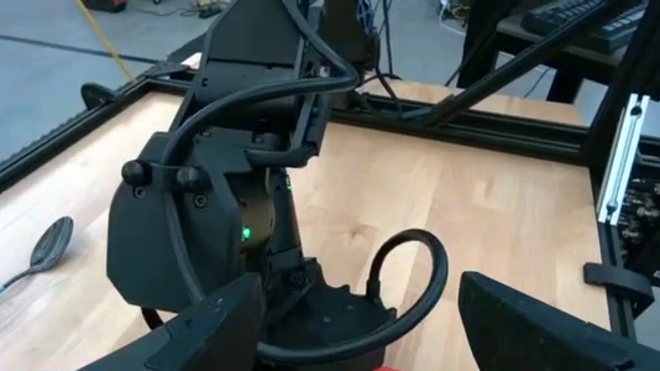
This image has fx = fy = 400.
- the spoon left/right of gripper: left
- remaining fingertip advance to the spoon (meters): 0.31
